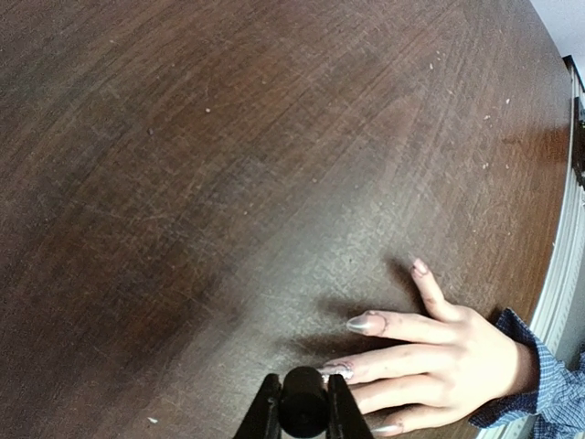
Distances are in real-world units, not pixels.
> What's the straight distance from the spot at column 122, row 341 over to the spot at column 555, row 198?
about 44.9 cm
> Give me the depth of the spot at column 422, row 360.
about 15.1 cm
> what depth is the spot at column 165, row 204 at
about 12.3 cm
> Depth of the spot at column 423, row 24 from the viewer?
about 19.7 cm
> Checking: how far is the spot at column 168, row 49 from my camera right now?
about 12.1 cm
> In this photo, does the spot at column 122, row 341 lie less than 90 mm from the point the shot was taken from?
no
